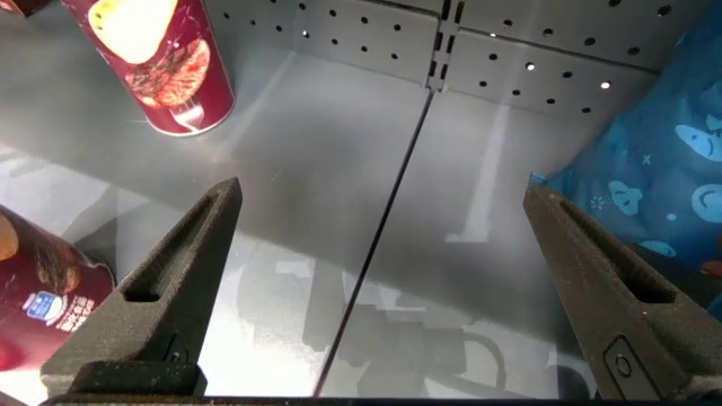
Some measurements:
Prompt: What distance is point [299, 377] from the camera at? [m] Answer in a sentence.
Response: The z-distance from the camera to point [299, 377] is 0.202m.

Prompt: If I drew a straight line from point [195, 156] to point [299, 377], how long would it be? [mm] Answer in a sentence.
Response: Point [195, 156] and point [299, 377] are 183mm apart.

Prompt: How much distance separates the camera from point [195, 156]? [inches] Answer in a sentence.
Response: From the viewpoint of this photo, point [195, 156] is 11.2in away.

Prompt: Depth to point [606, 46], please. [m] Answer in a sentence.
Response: The distance between the lens and point [606, 46] is 0.239m.

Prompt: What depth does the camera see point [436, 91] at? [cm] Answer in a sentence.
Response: Seen from the camera, point [436, 91] lies at a depth of 31.2cm.

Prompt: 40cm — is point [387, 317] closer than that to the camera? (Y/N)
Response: Y

